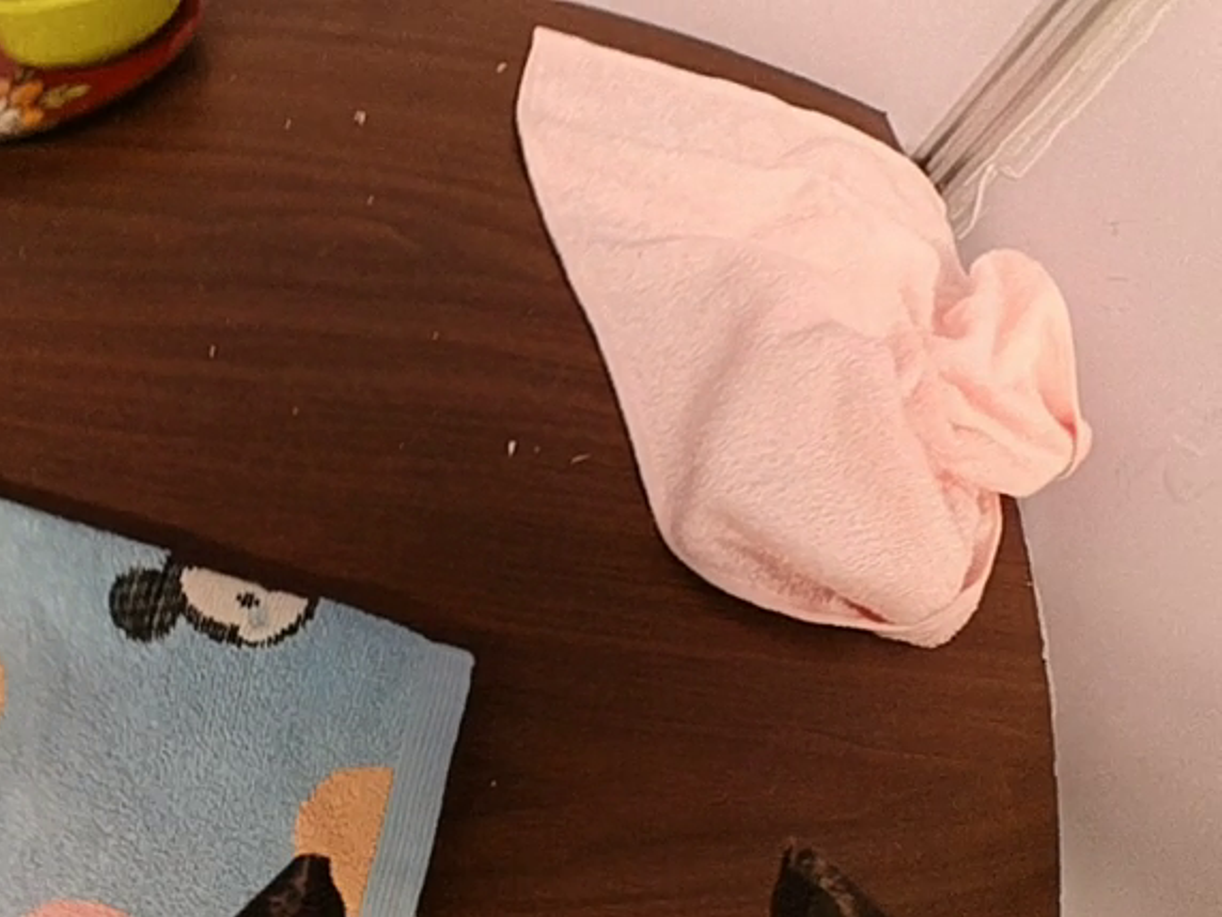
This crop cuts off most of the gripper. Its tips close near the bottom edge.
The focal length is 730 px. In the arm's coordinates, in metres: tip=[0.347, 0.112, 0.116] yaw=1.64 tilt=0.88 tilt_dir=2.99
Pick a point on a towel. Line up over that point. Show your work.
Towel: at (834, 392)
Spot straight below the gripper: (463, 858)
Offset right in the image ≈ 0.116 m
Offset up in the image ≈ 0.144 m
Image right, in the arm's axes = (cos(yaw), sin(yaw)) = (cos(1.64), sin(1.64)) = (-0.069, 0.998)
Image up, in the arm's axes = (-sin(yaw), cos(yaw)) = (-0.998, -0.069)
Move = offset right · image right + offset up · image up = 0.116 · (-0.069, 0.998) + 0.144 · (-0.998, -0.069) = (-0.152, 0.106) m
Goal = tip + move = (0.347, 0.112) + (-0.152, 0.106) = (0.195, 0.218) m
Distance to move = √((-0.152)² + 0.106²) = 0.185 m
Already lined up (within 0.02 m)? 0.185 ≥ 0.02, so no
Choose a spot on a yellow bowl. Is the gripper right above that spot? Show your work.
Yellow bowl: at (41, 30)
Spot straight below the gripper: (463, 858)
Offset right in the image ≈ -0.203 m
Offset up in the image ≈ 0.276 m
Image right, in the arm's axes = (cos(yaw), sin(yaw)) = (cos(1.64), sin(1.64)) = (-0.069, 0.998)
Image up, in the arm's axes = (-sin(yaw), cos(yaw)) = (-0.998, -0.069)
Move = offset right · image right + offset up · image up = -0.203 · (-0.069, 0.998) + 0.276 · (-0.998, -0.069) = (-0.261, -0.222) m
Goal = tip + move = (0.347, 0.112) + (-0.261, -0.222) = (0.086, -0.110) m
Distance to move = √((-0.261)² + (-0.222)²) = 0.343 m
Lined up (within 0.02 m)? 0.343 ≥ 0.02, so no
